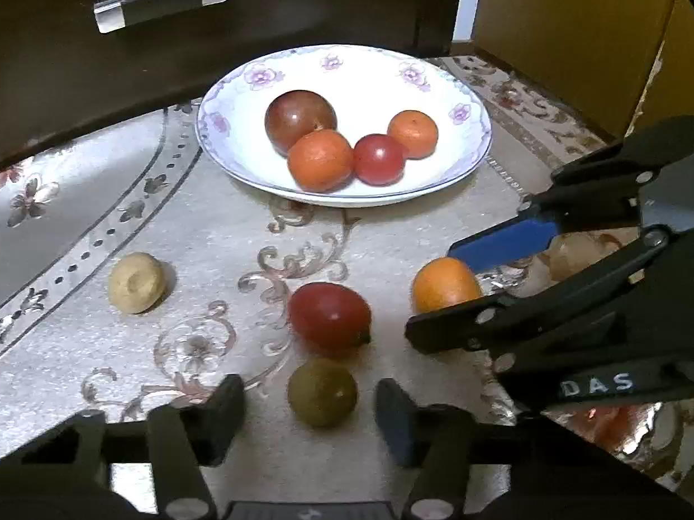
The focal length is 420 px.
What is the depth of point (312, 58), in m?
0.280
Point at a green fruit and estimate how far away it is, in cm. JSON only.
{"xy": [322, 391], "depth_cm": 14.3}
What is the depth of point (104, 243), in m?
0.211
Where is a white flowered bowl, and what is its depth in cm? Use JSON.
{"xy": [368, 84], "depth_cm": 28.1}
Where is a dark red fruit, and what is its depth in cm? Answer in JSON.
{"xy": [381, 157], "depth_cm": 20.9}
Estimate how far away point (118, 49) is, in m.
0.233
